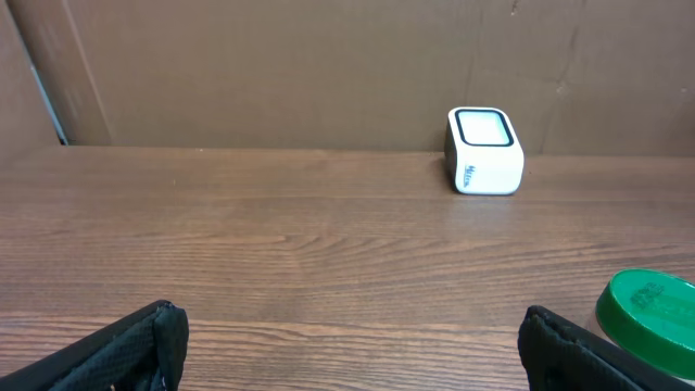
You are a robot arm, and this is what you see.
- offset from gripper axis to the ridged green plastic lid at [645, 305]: 18.2 centimetres to the right / 8.1 centimetres down
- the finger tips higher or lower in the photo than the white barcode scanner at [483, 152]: lower
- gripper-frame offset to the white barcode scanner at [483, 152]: 18.1 centimetres to the right / 8.2 centimetres down / 37.9 centimetres forward
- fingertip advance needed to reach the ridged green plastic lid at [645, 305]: 9.2 centimetres
